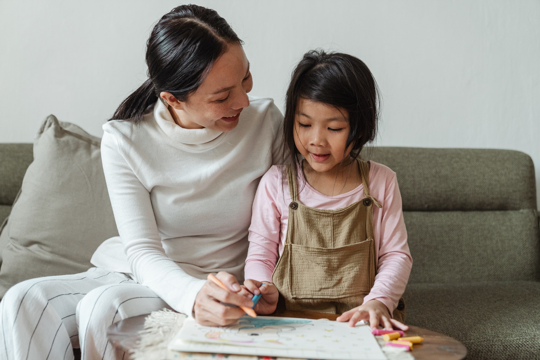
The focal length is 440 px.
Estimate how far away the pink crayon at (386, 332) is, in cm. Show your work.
Edges: (371, 332), (403, 333)
Actual size ≈ 5.6 cm
Size in the image = sqrt((403 - 371)^2 + (333 - 332)^2) = 32 px
Depth = focal length * actual size / size in the image = 440 * 5.6 / 32 = 77.0 cm
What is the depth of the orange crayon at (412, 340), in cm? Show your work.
Edges: (397, 339), (423, 339)
Actual size ≈ 4.5 cm
Size in the image = 423 - 397 = 26 px
Depth = focal length * actual size / size in the image = 440 * 4.5 / 26 = 76.2 cm
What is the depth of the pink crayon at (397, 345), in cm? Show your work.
Edges: (385, 343), (411, 347)
Actual size ≈ 4.3 cm
Size in the image = sqrt((411 - 385)^2 + (347 - 343)^2) = 26 px
Depth = focal length * actual size / size in the image = 440 * 4.3 / 26 = 72.8 cm
